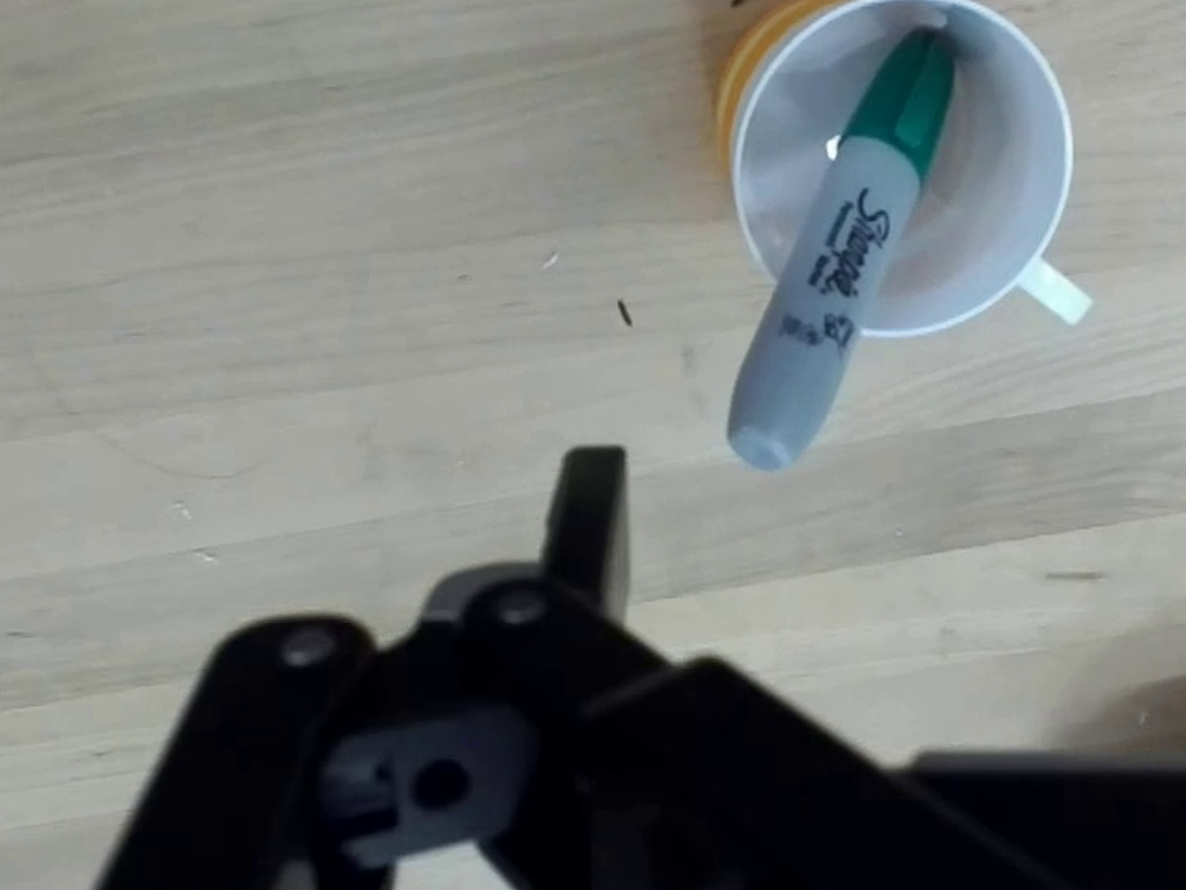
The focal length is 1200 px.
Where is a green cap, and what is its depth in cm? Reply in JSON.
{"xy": [906, 105], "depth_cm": 28.1}
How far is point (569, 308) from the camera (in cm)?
34.3
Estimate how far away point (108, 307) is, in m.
0.328
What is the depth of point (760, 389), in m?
0.233
